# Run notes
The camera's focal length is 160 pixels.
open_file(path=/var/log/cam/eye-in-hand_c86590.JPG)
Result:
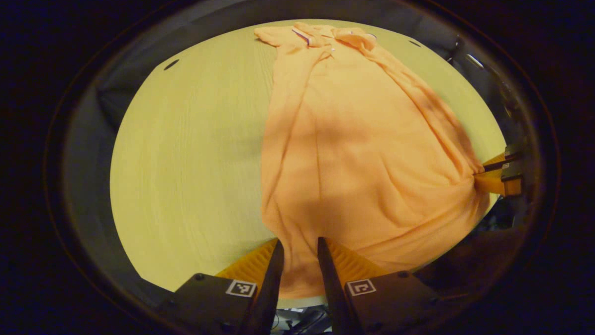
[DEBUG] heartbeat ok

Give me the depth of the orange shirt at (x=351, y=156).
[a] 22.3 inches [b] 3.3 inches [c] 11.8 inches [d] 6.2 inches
d
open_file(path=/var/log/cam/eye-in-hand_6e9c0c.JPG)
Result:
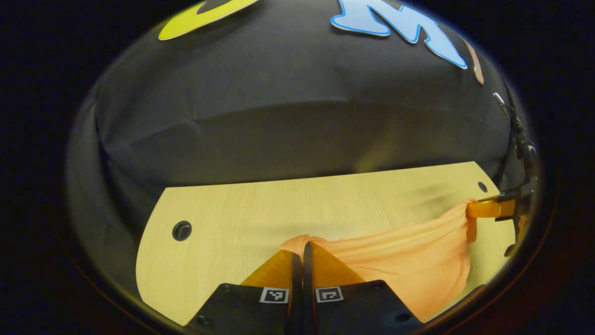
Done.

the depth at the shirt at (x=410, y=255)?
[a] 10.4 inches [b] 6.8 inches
b
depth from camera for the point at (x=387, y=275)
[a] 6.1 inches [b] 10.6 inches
a
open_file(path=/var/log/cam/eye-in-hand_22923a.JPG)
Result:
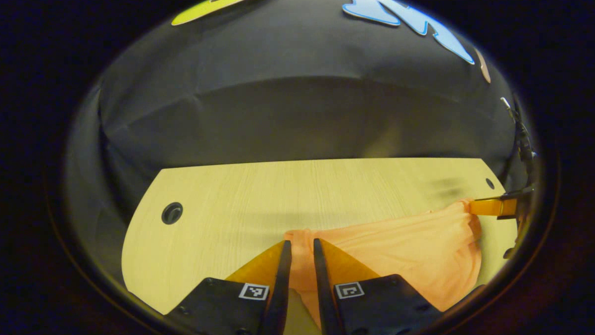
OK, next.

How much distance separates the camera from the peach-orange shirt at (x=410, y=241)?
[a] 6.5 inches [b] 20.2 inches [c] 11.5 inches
a
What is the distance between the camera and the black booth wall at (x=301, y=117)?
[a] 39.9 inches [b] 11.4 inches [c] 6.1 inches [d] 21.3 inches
b
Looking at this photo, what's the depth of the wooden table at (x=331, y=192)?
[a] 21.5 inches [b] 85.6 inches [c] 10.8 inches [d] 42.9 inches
c
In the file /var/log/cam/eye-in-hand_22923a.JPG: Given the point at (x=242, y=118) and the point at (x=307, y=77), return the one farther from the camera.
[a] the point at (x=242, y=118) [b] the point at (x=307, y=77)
a
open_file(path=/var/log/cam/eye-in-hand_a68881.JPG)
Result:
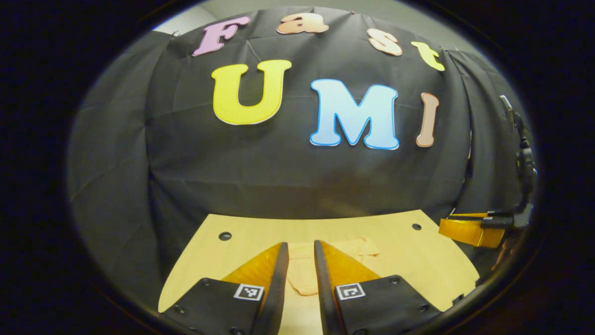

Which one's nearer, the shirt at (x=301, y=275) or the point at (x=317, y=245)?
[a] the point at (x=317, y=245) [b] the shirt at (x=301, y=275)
a
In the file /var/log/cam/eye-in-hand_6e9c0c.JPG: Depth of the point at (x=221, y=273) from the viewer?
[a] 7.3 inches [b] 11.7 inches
a
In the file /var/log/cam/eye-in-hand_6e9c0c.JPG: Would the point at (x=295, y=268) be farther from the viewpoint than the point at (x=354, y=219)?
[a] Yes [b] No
b
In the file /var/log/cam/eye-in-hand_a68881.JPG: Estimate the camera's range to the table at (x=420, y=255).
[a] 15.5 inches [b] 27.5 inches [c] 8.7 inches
a
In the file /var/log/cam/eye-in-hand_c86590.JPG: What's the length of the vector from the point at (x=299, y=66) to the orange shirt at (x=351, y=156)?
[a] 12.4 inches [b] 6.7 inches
b
